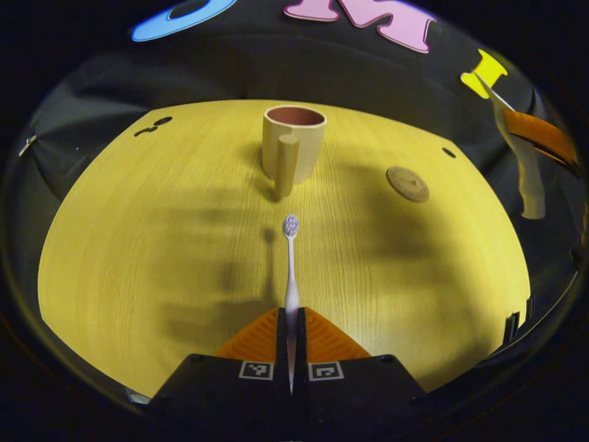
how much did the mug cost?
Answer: i can't tell the mug's price from a photo.
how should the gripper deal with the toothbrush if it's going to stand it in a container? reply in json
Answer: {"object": "toothbrush", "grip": "hold the handle firmly but gently, away from the bristles", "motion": "lift it clear of the table, tilt it upright, then lower it in slowly", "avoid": "squeezing too hard or knocking the container over"}
Calculate the distance from the toothbrush seen at (290,264) to the point at (271,277). Use cm.
Answer: 4.2
Range to the point at (216,162) (cm)?
Answer: 28.4
Say the depth of the cup seen at (293,142). Use cm.
Answer: 17.4
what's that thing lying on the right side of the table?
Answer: it's a flat, round brown disc that looks a bit like a coaster.
Between the point at (188,155) and the toothbrush seen at (290,264), which is further from where the shot was taken?
Answer: point at (188,155)
